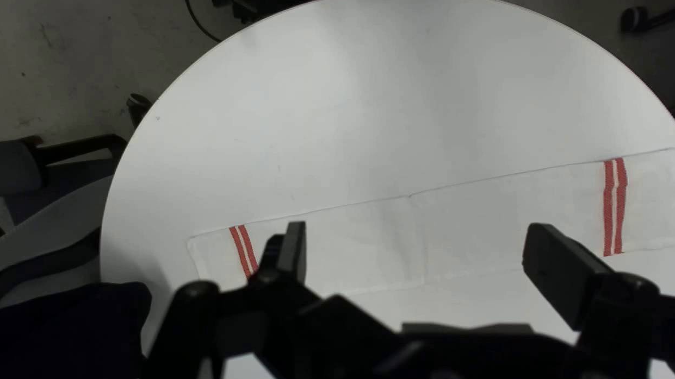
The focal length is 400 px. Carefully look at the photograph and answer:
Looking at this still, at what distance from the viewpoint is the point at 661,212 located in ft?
1.750

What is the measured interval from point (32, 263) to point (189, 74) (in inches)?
12.94

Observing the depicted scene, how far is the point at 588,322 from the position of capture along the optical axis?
9.2 centimetres

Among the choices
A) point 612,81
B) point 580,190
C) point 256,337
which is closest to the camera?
point 256,337

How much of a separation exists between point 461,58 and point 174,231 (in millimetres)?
473

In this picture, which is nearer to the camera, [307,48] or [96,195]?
[307,48]

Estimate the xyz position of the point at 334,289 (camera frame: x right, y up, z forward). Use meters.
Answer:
(-0.004, -0.154, 0.611)

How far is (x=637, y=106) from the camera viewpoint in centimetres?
49.7

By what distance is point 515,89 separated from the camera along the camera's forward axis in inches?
19.85

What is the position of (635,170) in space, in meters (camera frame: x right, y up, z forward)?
(0.390, 0.025, 0.521)

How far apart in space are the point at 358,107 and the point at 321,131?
0.194 ft

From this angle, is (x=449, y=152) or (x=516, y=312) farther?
(x=516, y=312)

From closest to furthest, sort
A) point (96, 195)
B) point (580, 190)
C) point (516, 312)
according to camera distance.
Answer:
point (580, 190)
point (516, 312)
point (96, 195)

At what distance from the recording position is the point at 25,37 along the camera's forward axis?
51.91 inches

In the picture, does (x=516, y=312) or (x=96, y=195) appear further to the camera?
(x=96, y=195)

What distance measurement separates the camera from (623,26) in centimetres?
111.7

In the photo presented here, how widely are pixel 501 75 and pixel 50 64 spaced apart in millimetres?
1458

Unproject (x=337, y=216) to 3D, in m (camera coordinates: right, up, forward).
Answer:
(0.000, -0.040, 0.577)

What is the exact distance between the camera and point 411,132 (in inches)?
20.94

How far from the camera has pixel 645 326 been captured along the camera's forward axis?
89mm

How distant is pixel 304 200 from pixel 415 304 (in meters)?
0.234

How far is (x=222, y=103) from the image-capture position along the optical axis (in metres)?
0.544

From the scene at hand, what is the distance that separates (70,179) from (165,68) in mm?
524
